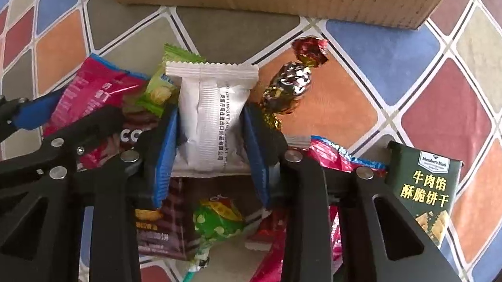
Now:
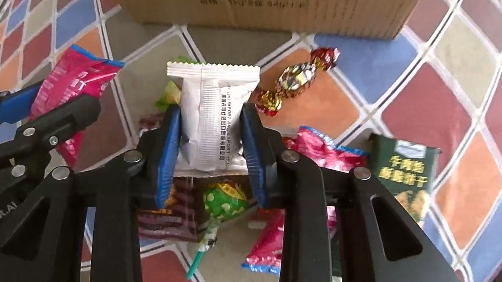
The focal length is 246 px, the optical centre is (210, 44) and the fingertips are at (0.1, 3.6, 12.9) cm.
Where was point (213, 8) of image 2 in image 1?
out of view
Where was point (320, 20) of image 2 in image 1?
[336, 2]
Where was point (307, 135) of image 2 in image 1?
[320, 148]
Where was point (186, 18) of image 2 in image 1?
out of view
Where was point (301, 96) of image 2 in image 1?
[310, 94]
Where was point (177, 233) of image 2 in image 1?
[164, 250]
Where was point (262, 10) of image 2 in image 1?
out of view
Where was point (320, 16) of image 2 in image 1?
out of view
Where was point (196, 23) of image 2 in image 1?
[186, 4]
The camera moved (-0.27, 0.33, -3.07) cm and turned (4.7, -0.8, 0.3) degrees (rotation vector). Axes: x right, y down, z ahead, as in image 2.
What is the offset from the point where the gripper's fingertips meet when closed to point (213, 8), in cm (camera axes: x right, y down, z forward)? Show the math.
In image 1: out of view, so can't triangulate
Estimated depth ≈ 17.6 cm
Right of the camera = (x - centre x) × depth / focal length = (213 - 210) × 17.6 / 246 = 0.2 cm
Down from the camera = (y - centre y) × depth / focal length = (8 - 44) × 17.6 / 246 = -2.6 cm
Offset = (right, down, depth) - fingertips = (0.2, -2.6, 17.6) - (0.1, 3.6, 12.9) = (0.1, -6.2, 4.7) cm
Between the fingers? no
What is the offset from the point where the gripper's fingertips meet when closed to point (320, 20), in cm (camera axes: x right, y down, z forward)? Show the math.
In image 1: (336, 2)
Lens distortion: too large to triangulate
Estimated depth ≈ 15.3 cm
Right of the camera ≈ 7.4 cm
Down from the camera ≈ -1.6 cm
Offset = (right, down, depth) - fingertips = (7.4, -1.6, 15.3) - (0.1, 3.6, 12.9) = (7.3, -5.2, 2.4) cm
Between the fingers? no
